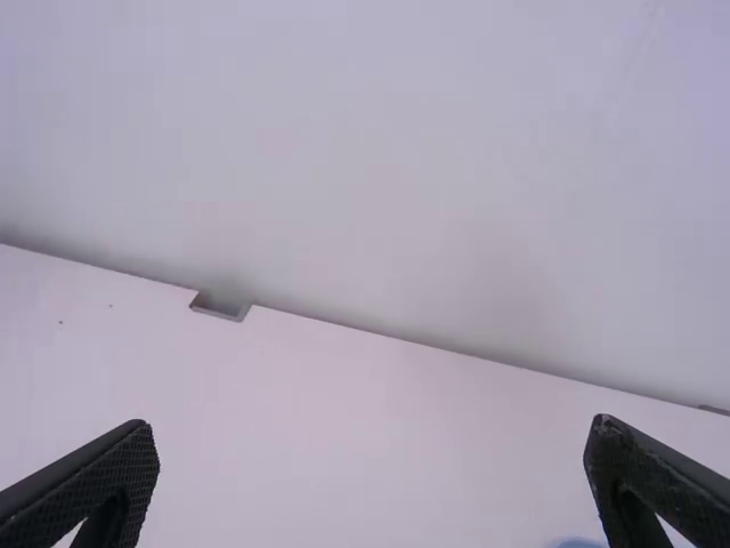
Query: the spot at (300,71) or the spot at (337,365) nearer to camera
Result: The spot at (300,71)
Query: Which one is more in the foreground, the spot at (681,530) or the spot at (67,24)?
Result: The spot at (681,530)
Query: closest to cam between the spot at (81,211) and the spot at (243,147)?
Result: The spot at (243,147)
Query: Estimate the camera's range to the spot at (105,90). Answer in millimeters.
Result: About 416 mm
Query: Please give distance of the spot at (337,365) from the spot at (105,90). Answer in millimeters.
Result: About 347 mm
